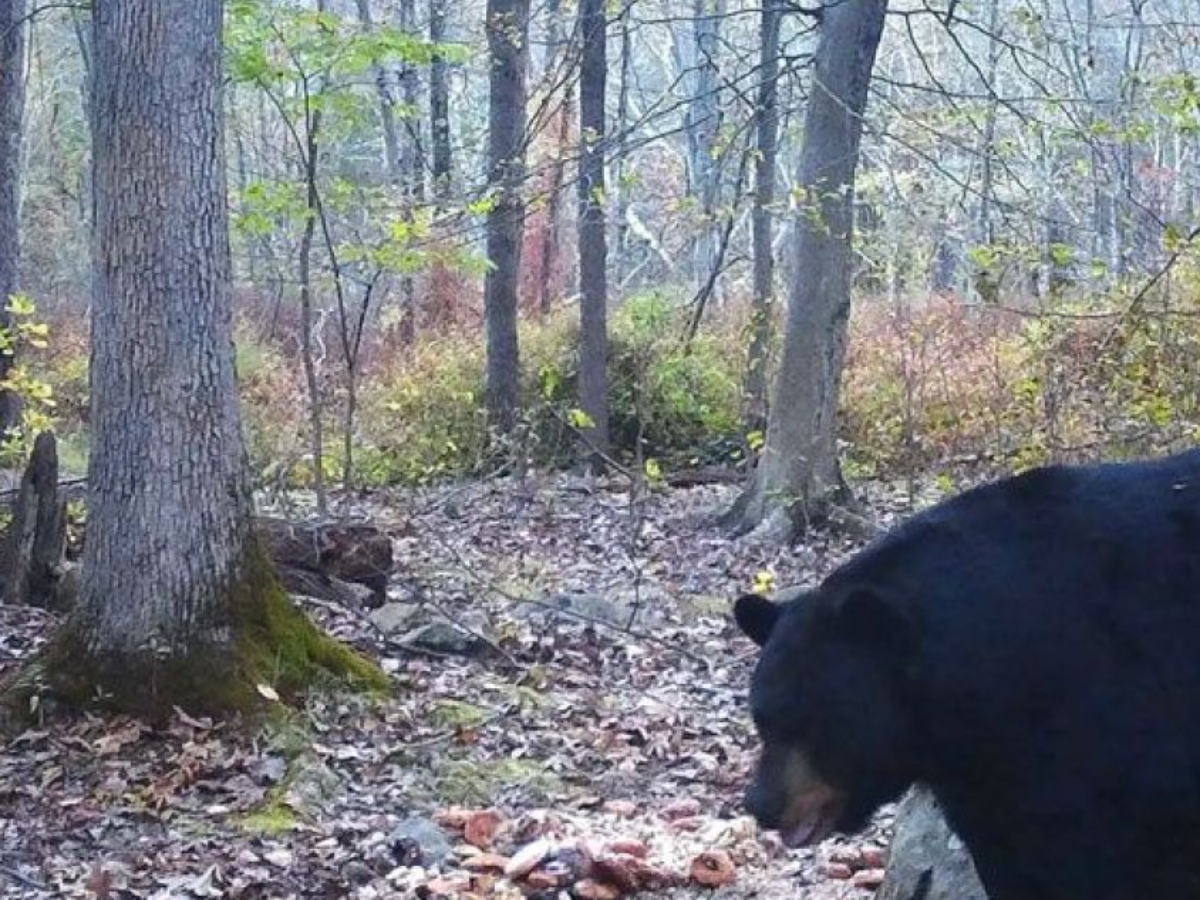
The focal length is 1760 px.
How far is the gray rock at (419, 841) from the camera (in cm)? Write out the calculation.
Opposite edges: (388, 841), (450, 841)
True span ≈ 27.8 cm
Apparent span = 450 - 388 = 62 px
Distance from the camera = focal length * true span / apparent span = 1760 * 27.8 / 62 = 789.2 cm
